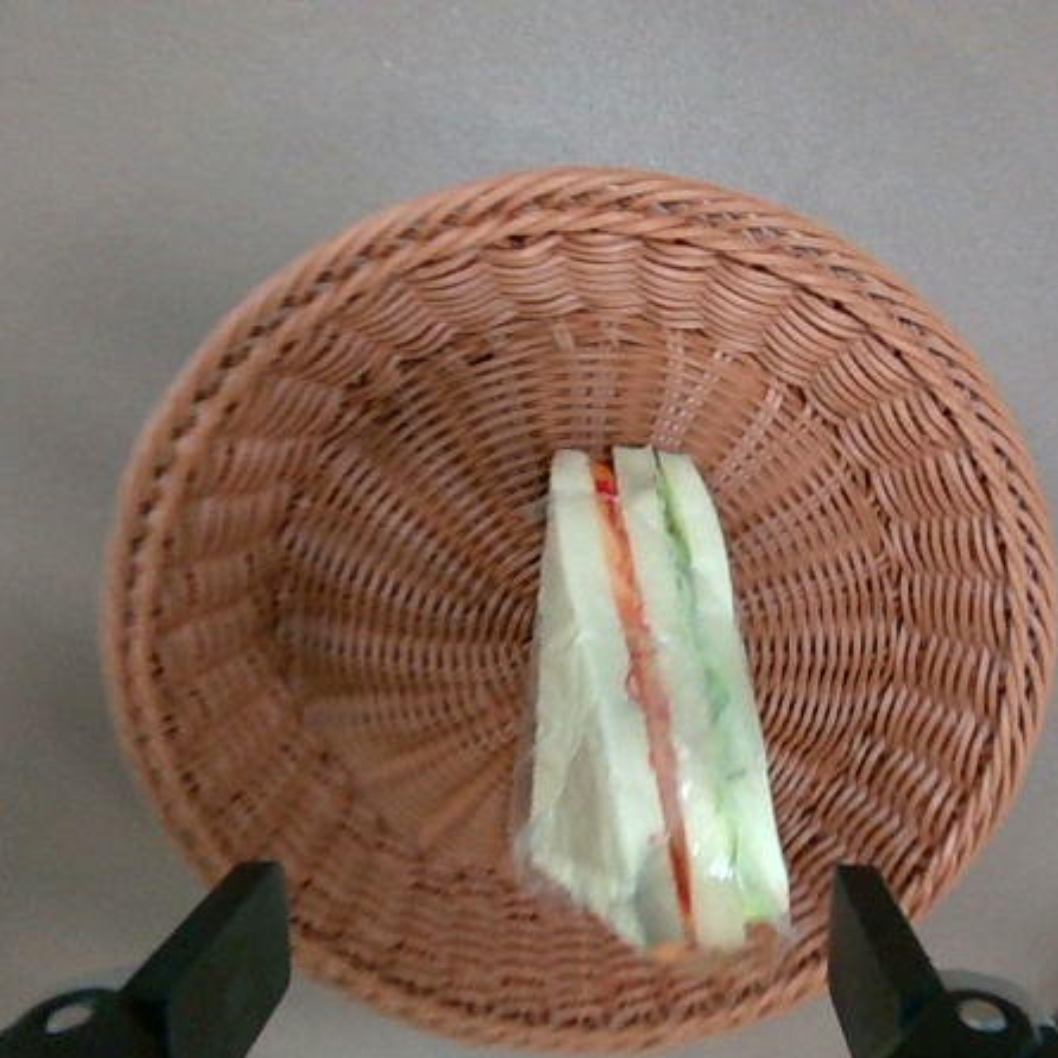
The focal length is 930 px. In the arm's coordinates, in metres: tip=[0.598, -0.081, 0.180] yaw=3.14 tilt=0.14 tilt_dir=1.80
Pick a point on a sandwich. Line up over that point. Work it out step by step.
Sandwich: at (652, 704)
Spot straight below the gripper: (576, 673)
Error right in the picture ≈ 0.020 m
Error up in the picture ≈ -0.006 m
Picture right, in the arm's axes = (cos(yaw), sin(yaw)) = (cos(3.14), sin(3.14)) = (-1.000, 0.002)
Picture up, in the arm's axes = (-sin(yaw), cos(yaw)) = (-0.002, -1.000)
Move = error right × picture right + error up × picture up = 0.020 × (-1.000, 0.002) + (-0.006) × (-0.002, -1.000) = (-0.020, 0.006) m
New position = tip + move = (0.598, -0.081) + (-0.020, 0.006) = (0.578, -0.075) m
Length of the move = √((-0.020)² + 0.006²) = 0.021 m
Lined up already (within 0.02 m)? 0.021 ≥ 0.02, so no
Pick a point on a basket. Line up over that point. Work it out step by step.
Basket: at (296, 548)
Spot straight below the gripper: (576, 673)
Error right in the picture ≈ -0.098 m
Error up in the picture ≈ 0.018 m
Picture right, in the arm's axes = (cos(yaw), sin(yaw)) = (cos(3.14), sin(3.14)) = (-1.000, 0.002)
Picture up, in the arm's axes = (-sin(yaw), cos(yaw)) = (-0.002, -1.000)
Move = error right × picture right + error up × picture up = -0.098 × (-1.000, 0.002) + 0.018 × (-0.002, -1.000) = (0.098, -0.018) m
New position = tip + move = (0.598, -0.081) + (0.098, -0.018) = (0.696, -0.099) m
Length of the move = √(0.098² + (-0.018)²) = 0.100 m
Lined up already (within 0.02 m)? 0.100 ≥ 0.02, so no
